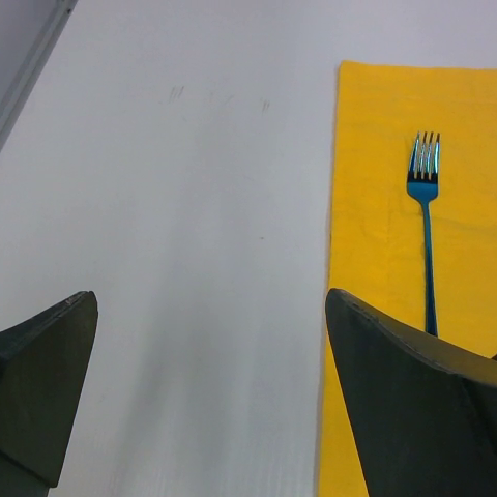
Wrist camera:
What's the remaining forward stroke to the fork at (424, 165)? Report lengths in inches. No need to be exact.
8 in or so.

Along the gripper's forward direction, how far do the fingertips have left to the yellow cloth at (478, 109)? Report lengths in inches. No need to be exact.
Roughly 10 in.

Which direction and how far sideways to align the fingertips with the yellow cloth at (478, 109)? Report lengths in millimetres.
242 mm right, approximately.

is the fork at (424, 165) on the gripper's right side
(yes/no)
yes

